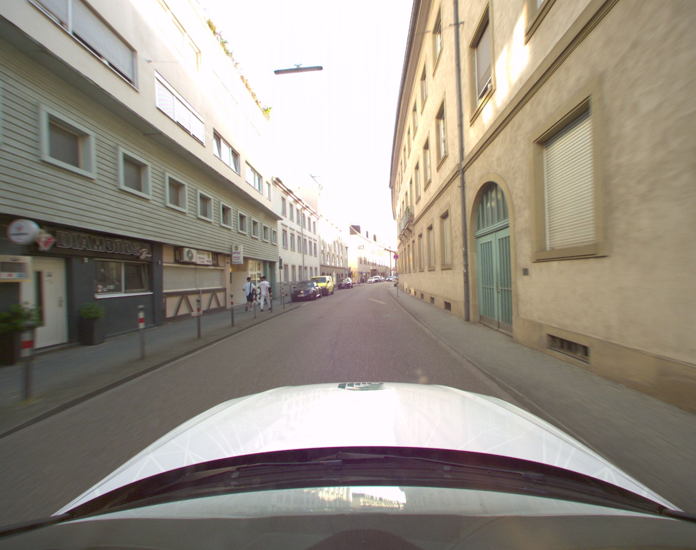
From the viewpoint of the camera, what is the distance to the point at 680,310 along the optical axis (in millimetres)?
2739

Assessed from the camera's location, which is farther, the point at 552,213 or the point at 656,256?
the point at 552,213

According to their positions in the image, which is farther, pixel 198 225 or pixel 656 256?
pixel 198 225

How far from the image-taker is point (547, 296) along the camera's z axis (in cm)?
492

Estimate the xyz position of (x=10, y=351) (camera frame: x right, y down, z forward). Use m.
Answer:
(-6.60, 1.49, 5.71)

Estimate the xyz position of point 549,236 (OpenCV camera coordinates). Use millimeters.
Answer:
(3749, -707, 5073)

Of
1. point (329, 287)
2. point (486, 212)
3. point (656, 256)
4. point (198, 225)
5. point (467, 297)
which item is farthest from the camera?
point (329, 287)

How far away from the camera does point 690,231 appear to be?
2637mm

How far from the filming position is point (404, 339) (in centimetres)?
682

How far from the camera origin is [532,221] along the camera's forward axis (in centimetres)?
525

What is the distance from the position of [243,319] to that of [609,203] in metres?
10.9

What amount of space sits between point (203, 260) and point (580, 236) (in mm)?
13119

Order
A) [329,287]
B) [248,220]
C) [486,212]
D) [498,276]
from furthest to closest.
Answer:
[329,287]
[248,220]
[486,212]
[498,276]

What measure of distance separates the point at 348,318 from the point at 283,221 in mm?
17213

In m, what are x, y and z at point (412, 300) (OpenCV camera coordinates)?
(3.80, 1.48, 16.32)

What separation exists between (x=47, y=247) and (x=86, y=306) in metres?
1.65

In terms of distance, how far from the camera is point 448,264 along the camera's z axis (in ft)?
34.8

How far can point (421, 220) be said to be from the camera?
16.0 meters

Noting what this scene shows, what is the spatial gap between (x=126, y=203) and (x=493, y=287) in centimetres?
1088

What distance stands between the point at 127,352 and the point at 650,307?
9.08 meters

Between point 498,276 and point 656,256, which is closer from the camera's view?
point 656,256

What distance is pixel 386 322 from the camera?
930cm

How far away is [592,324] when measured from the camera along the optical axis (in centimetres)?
390
